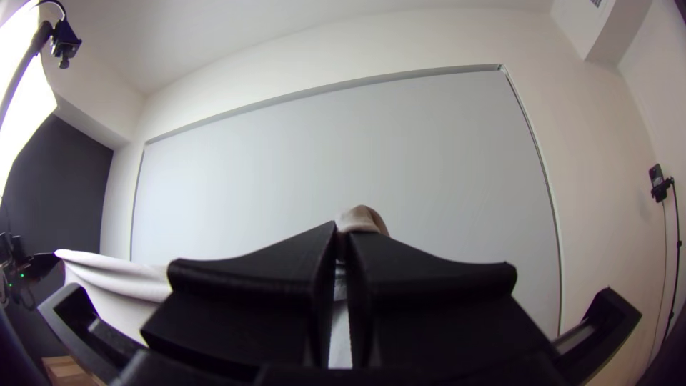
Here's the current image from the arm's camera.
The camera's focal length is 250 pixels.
- Let me know the depth of the spot at pixel 302,41. Use metres. Roughly is fine. Number only.
= 0.97
- What's the distance between the spot at pixel 429,87 and the spot at pixel 321,181? Use metres. Roughly is fine. Number only.
= 0.47
- which one is more distant the spot at pixel 491,118 or the spot at pixel 269,331
= spot at pixel 491,118
- Give the depth of the spot at pixel 429,87 relative to the camera. Use metres. Roughly is fine. Number only.
= 0.76
- Camera distance of the spot at pixel 277,134? Use metres. Roughly is fine. Number only.
= 0.83
- If I'm looking through this camera, how far away is the spot at pixel 281,196? Use metres. Roughly is fine. Number only.
= 0.75
